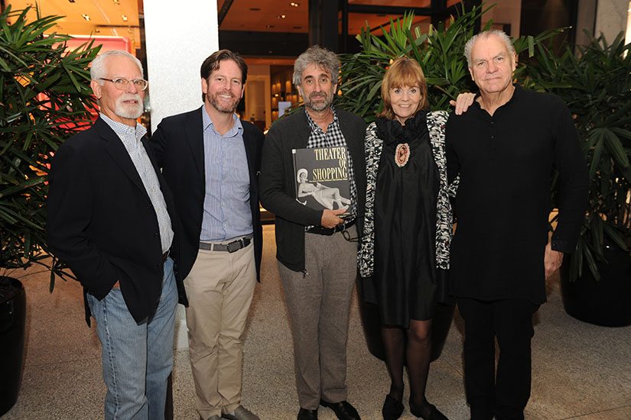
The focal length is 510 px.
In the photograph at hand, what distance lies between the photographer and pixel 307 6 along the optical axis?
877 cm

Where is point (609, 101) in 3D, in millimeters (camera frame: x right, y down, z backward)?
(2083, -771, -3623)

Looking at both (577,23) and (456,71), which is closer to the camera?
(456,71)

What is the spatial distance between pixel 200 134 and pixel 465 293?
4.99 feet

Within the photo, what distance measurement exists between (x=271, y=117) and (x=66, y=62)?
34.9 ft

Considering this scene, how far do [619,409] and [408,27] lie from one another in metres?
2.73

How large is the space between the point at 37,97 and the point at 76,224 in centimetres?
176

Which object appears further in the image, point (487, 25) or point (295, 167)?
point (487, 25)

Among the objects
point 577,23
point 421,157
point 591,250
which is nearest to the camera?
point 421,157

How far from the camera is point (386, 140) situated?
257cm

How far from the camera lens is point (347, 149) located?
2.63 m

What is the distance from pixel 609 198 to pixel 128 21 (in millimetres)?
9183

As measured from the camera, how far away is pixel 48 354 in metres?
3.82

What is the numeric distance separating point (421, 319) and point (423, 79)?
1216 mm

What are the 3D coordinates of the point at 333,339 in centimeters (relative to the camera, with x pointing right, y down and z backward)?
(10, 70, -278)

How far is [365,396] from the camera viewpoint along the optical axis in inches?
124

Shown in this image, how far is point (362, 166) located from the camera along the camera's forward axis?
267cm

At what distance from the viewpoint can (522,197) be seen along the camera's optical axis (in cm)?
233

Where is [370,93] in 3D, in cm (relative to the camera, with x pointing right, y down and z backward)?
(36, -77, -337)

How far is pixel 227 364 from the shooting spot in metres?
2.77

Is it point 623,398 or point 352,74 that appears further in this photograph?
point 352,74

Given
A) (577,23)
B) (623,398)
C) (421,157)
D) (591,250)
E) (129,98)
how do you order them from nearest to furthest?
(129,98) → (421,157) → (623,398) → (591,250) → (577,23)

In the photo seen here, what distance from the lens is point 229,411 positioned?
282 cm
